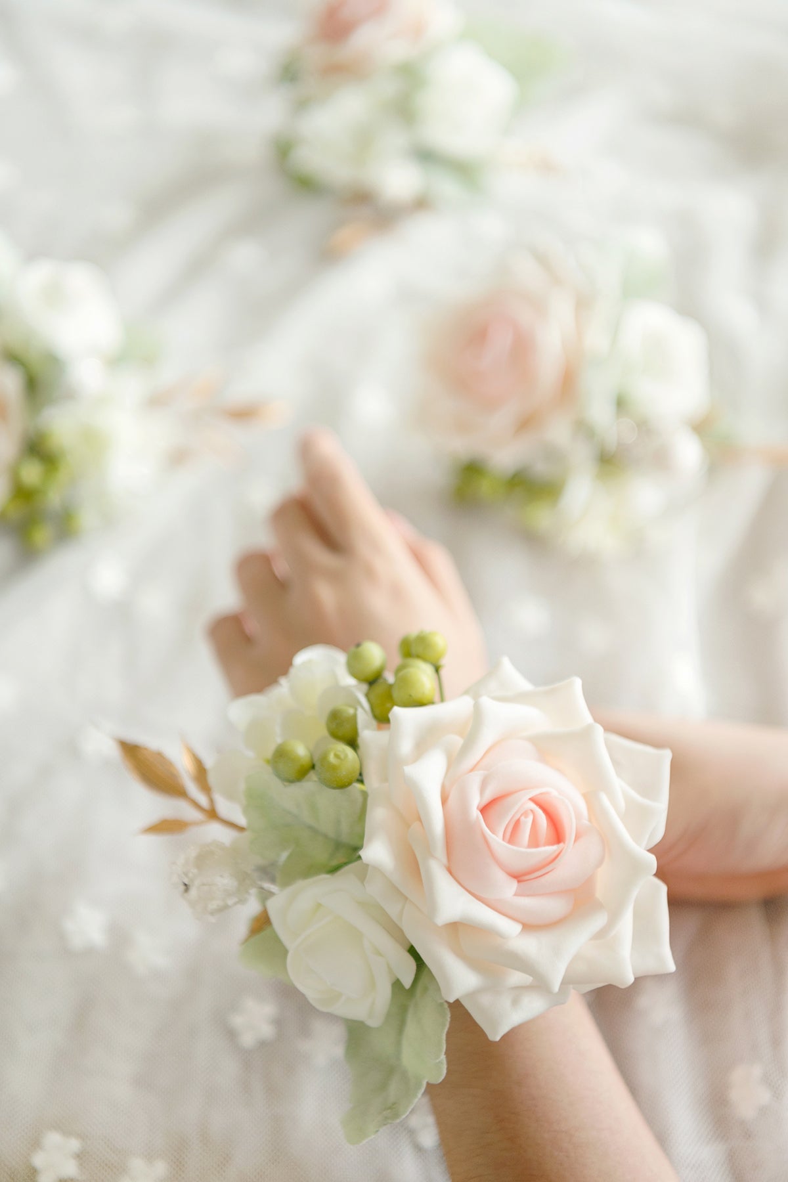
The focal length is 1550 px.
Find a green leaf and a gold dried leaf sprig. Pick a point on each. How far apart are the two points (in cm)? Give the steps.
Green leaf: at (394, 1057), depth ≈ 38.7 cm
Gold dried leaf sprig: at (174, 785), depth ≈ 42.5 cm
Gap in the image plane ≈ 8.7 cm
Depth gap = 42.5 − 38.7 = 3.8 cm
Straight-line distance = √(gap in the image plane² + depth gap²) = √(8.7² + 3.8²) = 9.5 cm
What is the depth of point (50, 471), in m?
0.621
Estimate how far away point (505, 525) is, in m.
0.637
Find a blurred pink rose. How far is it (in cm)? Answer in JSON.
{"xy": [503, 372], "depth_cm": 58.3}
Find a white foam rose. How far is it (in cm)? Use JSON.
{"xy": [517, 845], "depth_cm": 35.4}
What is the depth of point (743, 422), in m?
0.645
